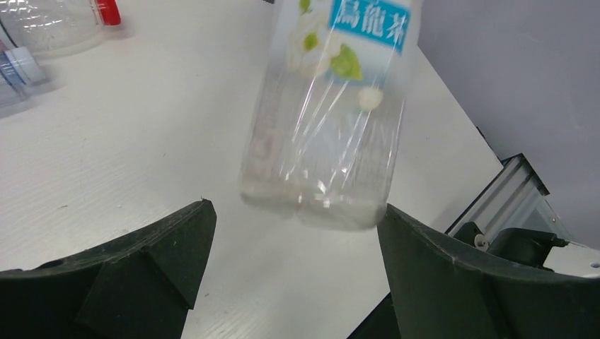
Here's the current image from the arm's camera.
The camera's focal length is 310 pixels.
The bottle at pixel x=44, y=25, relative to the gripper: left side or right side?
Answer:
left
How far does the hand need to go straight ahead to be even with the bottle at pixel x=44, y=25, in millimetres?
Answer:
235 millimeters
